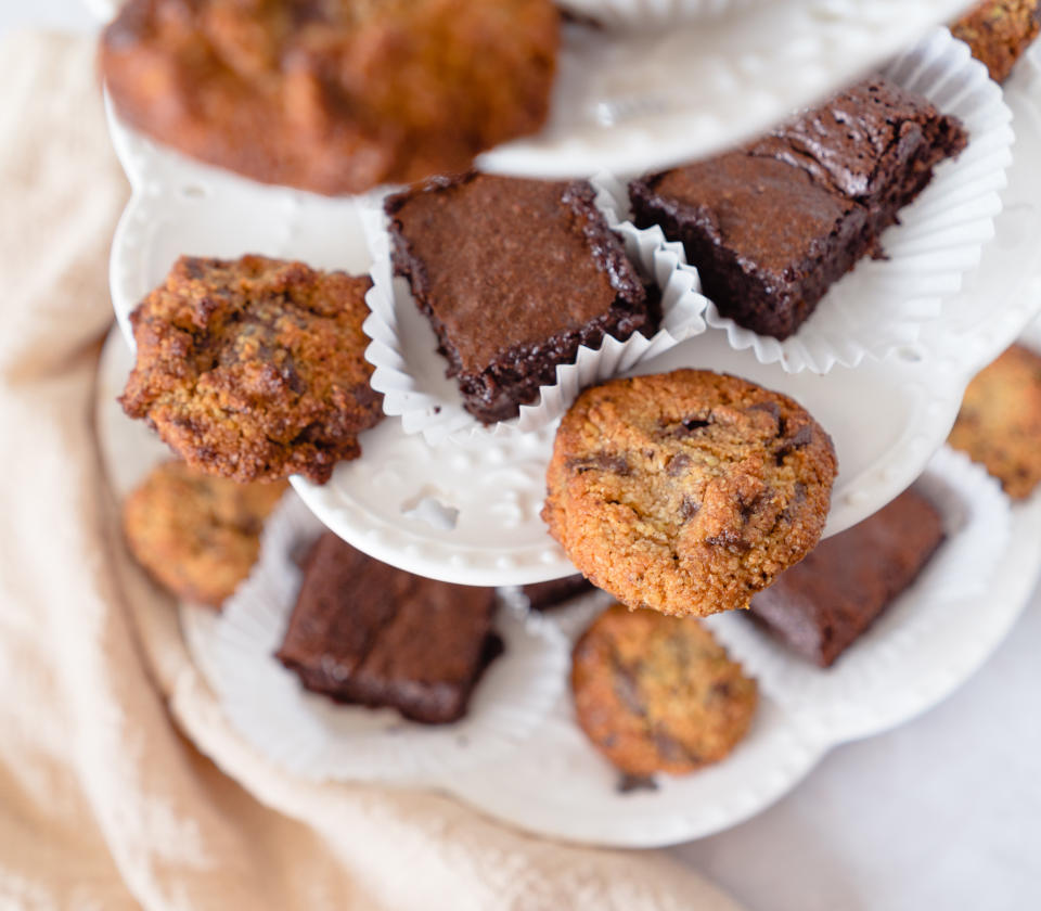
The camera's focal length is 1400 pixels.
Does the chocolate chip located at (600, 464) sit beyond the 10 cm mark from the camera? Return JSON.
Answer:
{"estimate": true}
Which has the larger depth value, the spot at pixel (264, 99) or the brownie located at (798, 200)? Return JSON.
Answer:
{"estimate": "brownie located at (798, 200)"}
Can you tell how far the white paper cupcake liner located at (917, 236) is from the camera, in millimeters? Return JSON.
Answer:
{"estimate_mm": 304}
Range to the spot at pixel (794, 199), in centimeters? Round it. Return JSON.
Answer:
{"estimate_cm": 29}
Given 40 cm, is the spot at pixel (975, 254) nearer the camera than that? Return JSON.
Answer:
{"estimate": true}
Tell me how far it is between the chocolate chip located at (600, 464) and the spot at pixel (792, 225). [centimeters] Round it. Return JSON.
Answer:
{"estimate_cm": 6}
